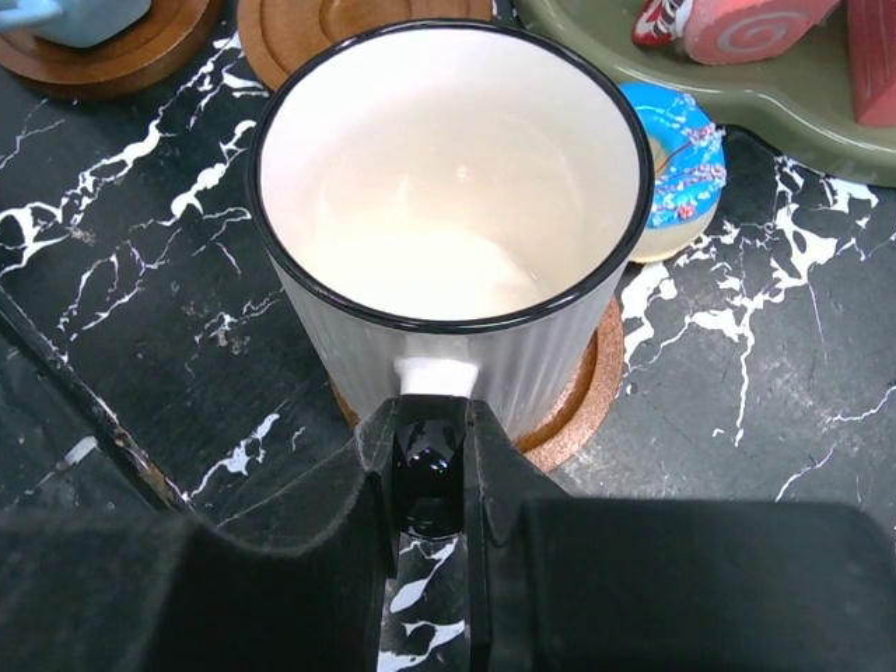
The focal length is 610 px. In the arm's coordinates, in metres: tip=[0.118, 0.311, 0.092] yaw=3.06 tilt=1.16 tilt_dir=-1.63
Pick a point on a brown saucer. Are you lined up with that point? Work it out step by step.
Brown saucer: pixel (98, 73)
Spot straight below the gripper: (432, 413)
Offset right in the picture ≈ -0.146 m
Offset up in the picture ≈ 0.155 m
Picture right, in the arm's axes = (cos(yaw), sin(yaw)) = (cos(3.06), sin(3.06)) = (-0.997, 0.082)
Picture up, in the arm's axes = (-sin(yaw), cos(yaw)) = (-0.082, -0.997)
Move = offset right × picture right + offset up × picture up = -0.146 × (-0.997, 0.082) + 0.155 × (-0.082, -0.997) = (0.133, -0.167) m
New position = tip + move = (0.118, 0.311) + (0.133, -0.167) = (0.251, 0.144) m
Length of the move = √(0.133² + (-0.167)²) = 0.213 m
Lined up (within 0.02 m)? 0.213 ≥ 0.02, so no
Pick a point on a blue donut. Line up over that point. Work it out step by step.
Blue donut: pixel (688, 188)
Spot straight below the gripper: (432, 413)
Offset right in the picture ≈ 0.087 m
Offset up in the picture ≈ 0.087 m
Picture right, in the arm's axes = (cos(yaw), sin(yaw)) = (cos(3.06), sin(3.06)) = (-0.997, 0.082)
Picture up, in the arm's axes = (-sin(yaw), cos(yaw)) = (-0.082, -0.997)
Move = offset right × picture right + offset up × picture up = 0.087 × (-0.997, 0.082) + 0.087 × (-0.082, -0.997) = (-0.094, -0.080) m
New position = tip + move = (0.118, 0.311) + (-0.094, -0.080) = (0.024, 0.231) m
Length of the move = √((-0.094)² + (-0.080)²) = 0.123 m
Lined up already (within 0.02 m)? 0.123 ≥ 0.02, so no
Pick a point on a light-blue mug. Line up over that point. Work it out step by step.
Light-blue mug: pixel (77, 27)
Spot straight below the gripper: (432, 413)
Offset right in the picture ≈ -0.146 m
Offset up in the picture ≈ 0.163 m
Picture right, in the arm's axes = (cos(yaw), sin(yaw)) = (cos(3.06), sin(3.06)) = (-0.997, 0.082)
Picture up, in the arm's axes = (-sin(yaw), cos(yaw)) = (-0.082, -0.997)
Move = offset right × picture right + offset up × picture up = -0.146 × (-0.997, 0.082) + 0.163 × (-0.082, -0.997) = (0.132, -0.174) m
New position = tip + move = (0.118, 0.311) + (0.132, -0.174) = (0.250, 0.137) m
Length of the move = √(0.132² + (-0.174)²) = 0.218 m
Lined up already (within 0.02 m)? 0.218 ≥ 0.02, so no
